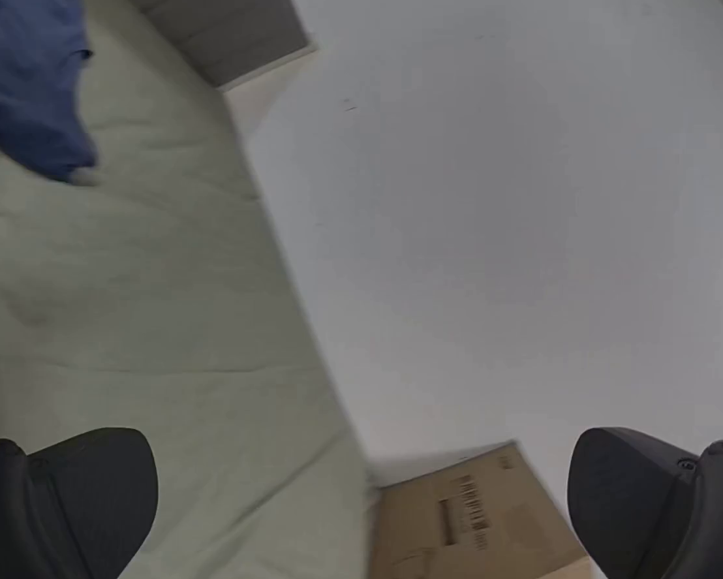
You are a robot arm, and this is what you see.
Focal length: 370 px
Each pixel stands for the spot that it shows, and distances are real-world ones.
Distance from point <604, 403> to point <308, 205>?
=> 1219 millimetres.
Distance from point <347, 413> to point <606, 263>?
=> 973 millimetres.
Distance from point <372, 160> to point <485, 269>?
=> 491 millimetres.
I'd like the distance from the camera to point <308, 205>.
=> 1147 millimetres.
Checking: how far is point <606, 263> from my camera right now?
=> 1064 millimetres.
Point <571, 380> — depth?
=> 1096 millimetres.
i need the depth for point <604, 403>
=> 1085 millimetres.
